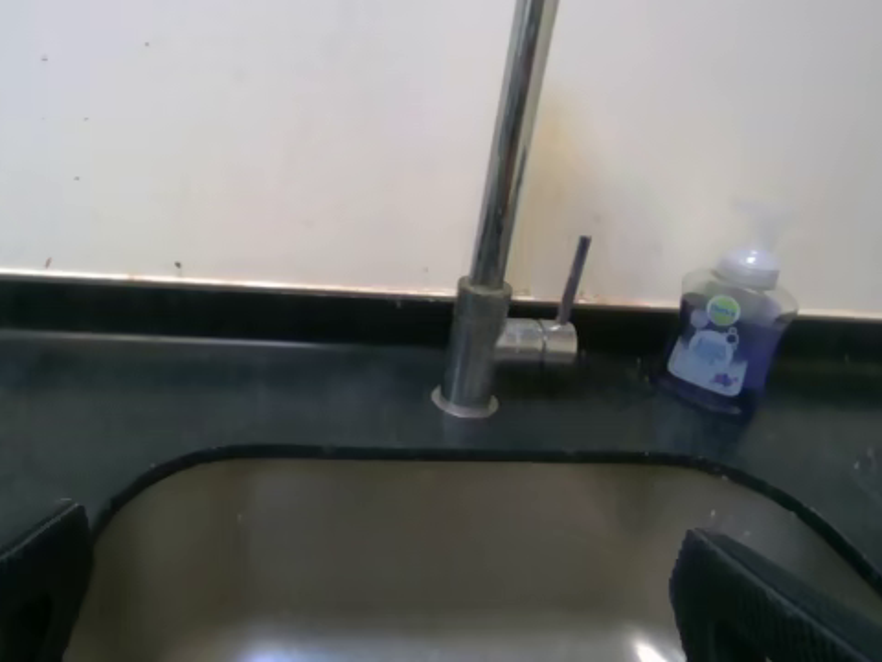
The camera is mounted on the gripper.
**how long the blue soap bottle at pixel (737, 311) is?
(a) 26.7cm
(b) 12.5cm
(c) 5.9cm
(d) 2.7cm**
(b) 12.5cm

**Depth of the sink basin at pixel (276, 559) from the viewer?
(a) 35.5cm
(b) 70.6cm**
(a) 35.5cm

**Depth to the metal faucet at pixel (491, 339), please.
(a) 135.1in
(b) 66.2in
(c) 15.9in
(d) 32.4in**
(c) 15.9in

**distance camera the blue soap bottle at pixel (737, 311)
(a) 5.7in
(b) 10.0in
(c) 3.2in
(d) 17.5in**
(d) 17.5in

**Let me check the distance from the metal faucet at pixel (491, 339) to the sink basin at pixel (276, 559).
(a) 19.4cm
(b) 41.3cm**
(a) 19.4cm

